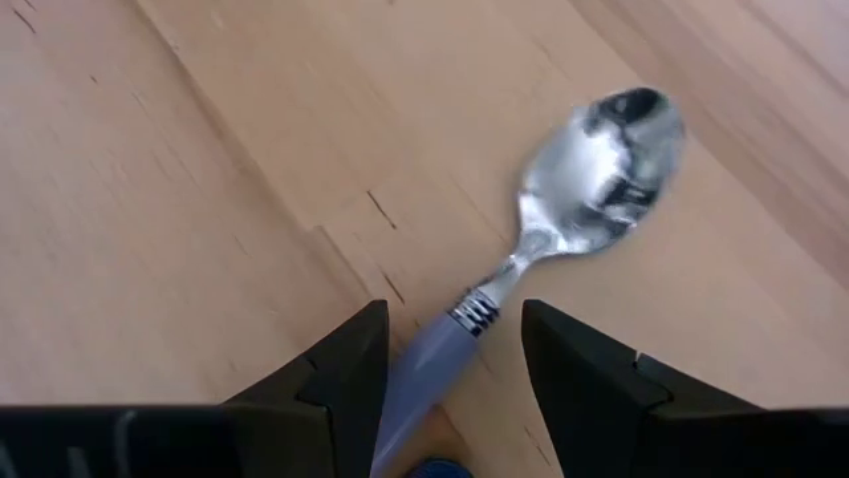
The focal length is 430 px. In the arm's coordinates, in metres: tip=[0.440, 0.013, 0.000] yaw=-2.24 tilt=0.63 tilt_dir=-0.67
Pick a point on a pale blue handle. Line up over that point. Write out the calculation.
Pale blue handle: at (429, 365)
Going straight down, the gripper lands at: (462, 315)
Offset right in the picture ~ -0.009 m
Offset up in the picture ~ -0.013 m
Picture right, in the arm's axes = (cos(yaw), sin(yaw)) = (cos(-2.24), sin(-2.24)) = (-0.620, -0.784)
Picture up, in the arm's axes = (-sin(yaw), cos(yaw)) = (0.784, -0.620)
Move = offset right * picture right + offset up * picture up = -0.009 * (-0.620, -0.784) + (-0.013) * (0.784, -0.620) = (-0.005, 0.015) m
Goal = tip + move = (0.440, 0.013) + (-0.005, 0.015) = (0.435, 0.028) m
Length of the move = sqrt((-0.005)**2 + 0.015**2) = 0.016 m
Lined up before the move (within 0.02 m)? 0.016 < 0.02, so yes
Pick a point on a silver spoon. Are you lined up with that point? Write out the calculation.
Silver spoon: at (602, 166)
Going straight down, the gripper lands at: (462, 315)
Offset right in the picture ~ 0.041 m
Offset up in the picture ~ 0.041 m
Picture right, in the arm's axes = (cos(yaw), sin(yaw)) = (cos(-2.24), sin(-2.24)) = (-0.620, -0.784)
Picture up, in the arm's axes = (-sin(yaw), cos(yaw)) = (0.784, -0.620)
Move = offset right * picture right + offset up * picture up = 0.041 * (-0.620, -0.784) + 0.041 * (0.784, -0.620) = (0.007, -0.058) m
Goal = tip + move = (0.440, 0.013) + (0.007, -0.058) = (0.447, -0.045) m
Length of the move = sqrt(0.007**2 + (-0.058)**2) = 0.058 m
Lined up (within 0.02 m)? 0.058 >= 0.02, so no
